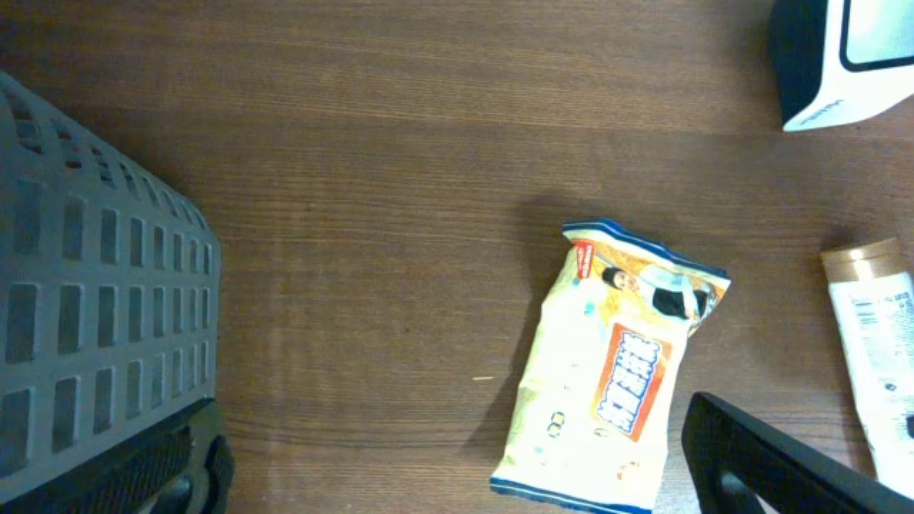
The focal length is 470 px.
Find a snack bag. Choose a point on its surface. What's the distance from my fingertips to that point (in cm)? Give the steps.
Where the fingertips would meet: pixel (454, 422), depth ≈ 9.5 cm
Snack bag: pixel (633, 297), depth ≈ 33.8 cm
Ahead = object depth - fingertip depth = 33.8 - 9.5 = 24.3 cm
Right of the fingertips ≈ 12.8 cm
Down from the fingertips ≈ -0.5 cm
Straight-line distance = √(ahead² + right² + down²) = √(24.3² + 12.8² + (-0.5)²) = 27.5 cm
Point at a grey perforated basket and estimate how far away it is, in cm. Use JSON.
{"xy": [109, 244], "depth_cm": 20.3}
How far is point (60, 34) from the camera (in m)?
0.383
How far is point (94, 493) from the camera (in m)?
0.066
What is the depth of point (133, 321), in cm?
22.4
